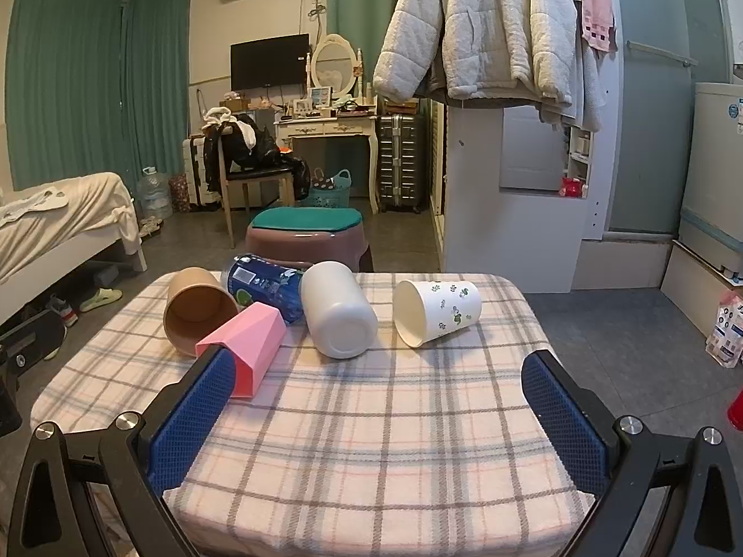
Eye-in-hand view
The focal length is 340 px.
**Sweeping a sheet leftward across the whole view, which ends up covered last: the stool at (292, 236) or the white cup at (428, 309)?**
The stool.

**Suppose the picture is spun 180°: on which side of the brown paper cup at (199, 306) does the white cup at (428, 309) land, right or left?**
Left.

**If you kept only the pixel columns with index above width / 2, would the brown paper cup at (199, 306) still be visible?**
No.

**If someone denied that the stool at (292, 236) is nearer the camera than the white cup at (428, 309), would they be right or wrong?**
Right.

